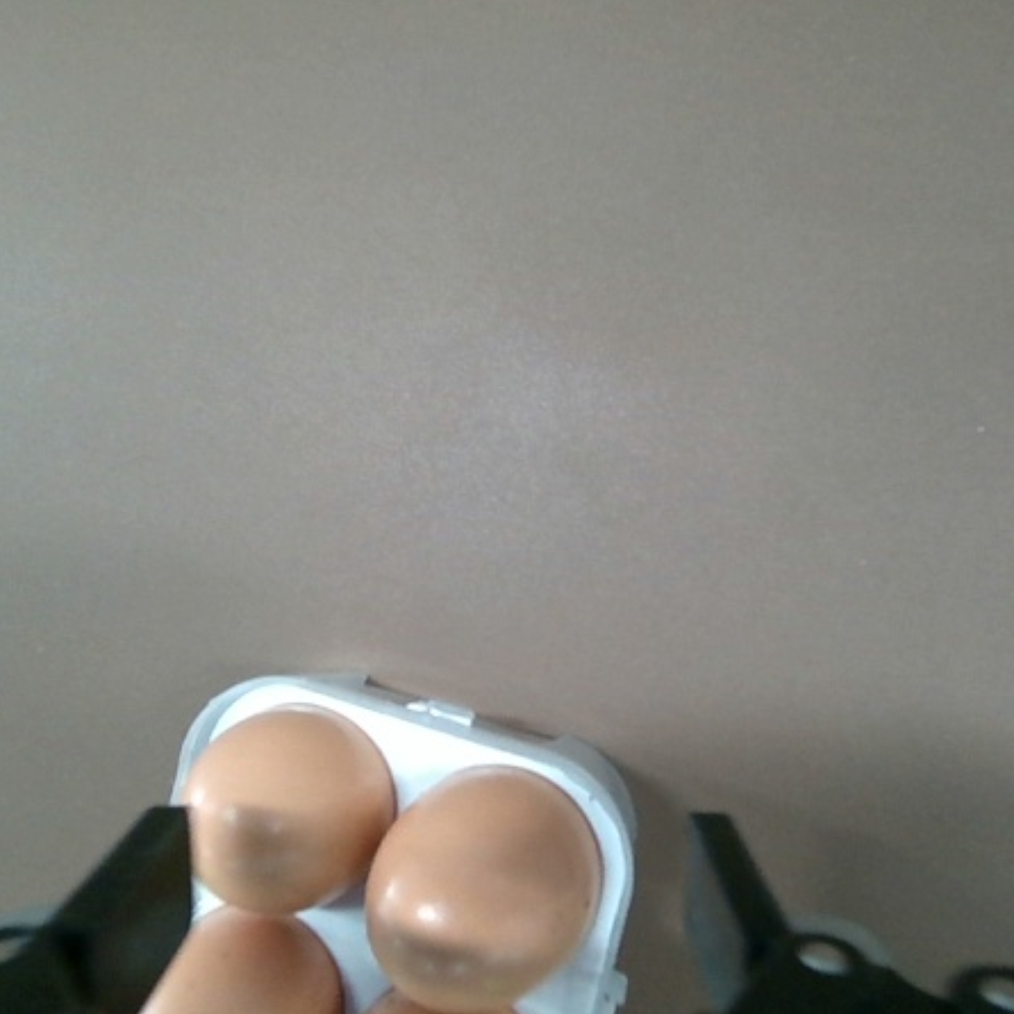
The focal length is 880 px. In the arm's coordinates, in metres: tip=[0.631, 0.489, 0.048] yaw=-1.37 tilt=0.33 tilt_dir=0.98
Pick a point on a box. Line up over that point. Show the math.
Box: at (433, 744)
Going straight down, the gripper lands at: (447, 835)
Error right in the image ≈ -0.011 m
Error up in the image ≈ 0.013 m
Image right, in the arm's axes = (cos(yaw), sin(yaw)) = (cos(-1.37), sin(-1.37)) = (0.199, -0.980)
Image up, in the arm's axes = (-sin(yaw), cos(yaw)) = (0.980, 0.199)
Move = error right * image right + error up * image up = -0.011 * (0.199, -0.980) + 0.013 * (0.980, 0.199) = (0.011, 0.013) m
Goal = tip + move = (0.631, 0.489) + (0.011, 0.013) = (0.642, 0.502) m
Distance to move = sqrt(0.011^2 + 0.013^2) = 0.017 m
Lined up before moving (within 0.02 m)? 0.017 < 0.02, so yes
